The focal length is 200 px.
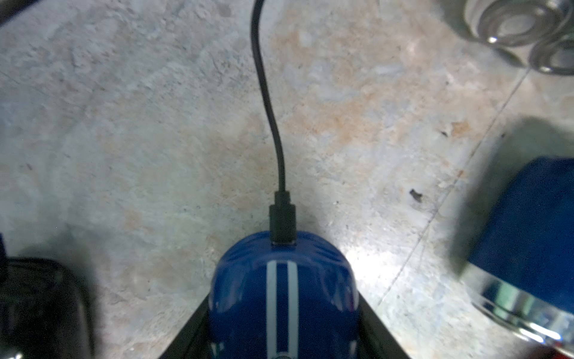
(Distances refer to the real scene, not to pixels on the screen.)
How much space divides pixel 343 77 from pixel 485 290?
0.098 metres

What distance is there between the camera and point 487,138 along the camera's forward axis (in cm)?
9.0

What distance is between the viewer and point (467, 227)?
96 mm

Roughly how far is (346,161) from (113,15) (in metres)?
0.112

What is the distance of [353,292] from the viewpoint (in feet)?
0.221

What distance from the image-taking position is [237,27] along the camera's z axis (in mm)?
83

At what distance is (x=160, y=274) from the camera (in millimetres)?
97

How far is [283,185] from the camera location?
0.086m

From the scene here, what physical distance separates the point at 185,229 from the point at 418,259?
0.113m

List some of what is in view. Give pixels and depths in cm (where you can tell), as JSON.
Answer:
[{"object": "marble tabletop", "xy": [124, 124], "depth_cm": 8.7}, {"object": "plugged shaver", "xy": [281, 280]}, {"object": "black plug", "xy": [282, 217], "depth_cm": 7.4}]

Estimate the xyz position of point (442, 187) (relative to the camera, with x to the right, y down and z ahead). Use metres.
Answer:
(0.074, 0.002, 0.093)

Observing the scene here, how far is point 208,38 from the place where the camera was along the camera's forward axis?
83 mm

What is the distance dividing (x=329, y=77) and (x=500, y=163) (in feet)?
0.283

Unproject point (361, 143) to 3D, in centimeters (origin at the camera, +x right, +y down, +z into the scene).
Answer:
(3.5, -1.7, 9.0)

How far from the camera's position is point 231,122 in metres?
0.088
